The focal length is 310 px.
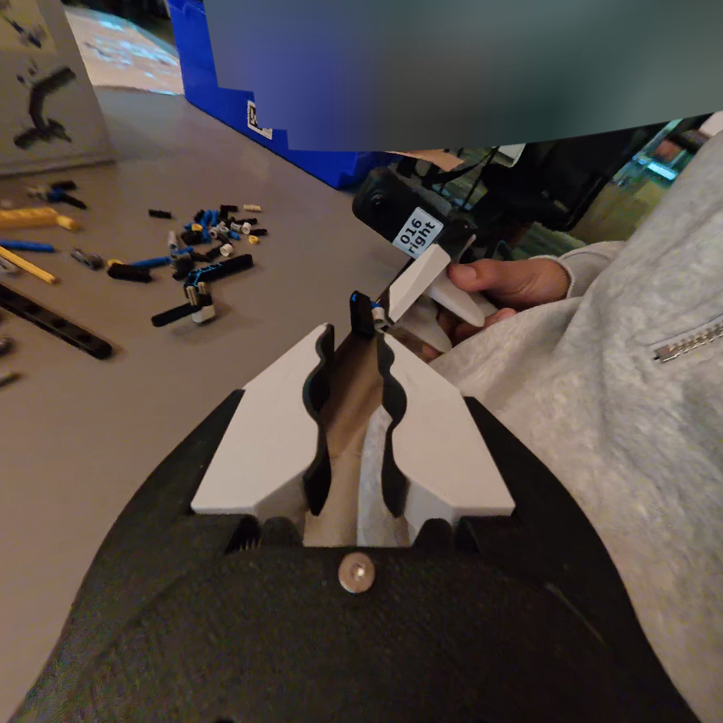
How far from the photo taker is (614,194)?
332.8 cm

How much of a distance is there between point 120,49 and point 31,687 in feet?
2.49

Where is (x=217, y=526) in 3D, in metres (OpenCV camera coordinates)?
(-0.028, 0.032, 0.060)

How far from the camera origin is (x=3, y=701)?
0.09 metres

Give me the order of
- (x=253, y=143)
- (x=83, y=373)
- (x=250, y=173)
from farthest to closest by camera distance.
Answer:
(x=253, y=143), (x=250, y=173), (x=83, y=373)

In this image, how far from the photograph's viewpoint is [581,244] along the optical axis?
3477mm

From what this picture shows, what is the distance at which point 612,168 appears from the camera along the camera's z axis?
1718 millimetres

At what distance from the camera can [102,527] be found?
12.5 centimetres

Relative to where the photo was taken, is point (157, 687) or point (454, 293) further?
point (454, 293)

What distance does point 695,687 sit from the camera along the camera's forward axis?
2.79 inches

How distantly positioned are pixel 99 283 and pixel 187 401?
4.21 inches

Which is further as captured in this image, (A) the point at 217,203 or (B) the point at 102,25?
(B) the point at 102,25

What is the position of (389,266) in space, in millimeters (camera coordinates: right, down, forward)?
(31, -104, 340)

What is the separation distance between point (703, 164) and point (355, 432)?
0.23m

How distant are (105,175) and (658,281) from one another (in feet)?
1.31

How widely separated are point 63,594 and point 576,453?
0.20 m

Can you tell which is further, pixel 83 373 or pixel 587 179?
pixel 587 179

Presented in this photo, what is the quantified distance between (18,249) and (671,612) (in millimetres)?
344

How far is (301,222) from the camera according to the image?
13.25 inches

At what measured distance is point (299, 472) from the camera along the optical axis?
7.0 cm

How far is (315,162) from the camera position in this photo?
16.33 inches

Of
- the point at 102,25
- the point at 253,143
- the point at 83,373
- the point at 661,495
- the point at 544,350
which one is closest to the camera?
the point at 661,495

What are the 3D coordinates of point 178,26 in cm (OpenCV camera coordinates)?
(-22.8, -41.7, 38.5)
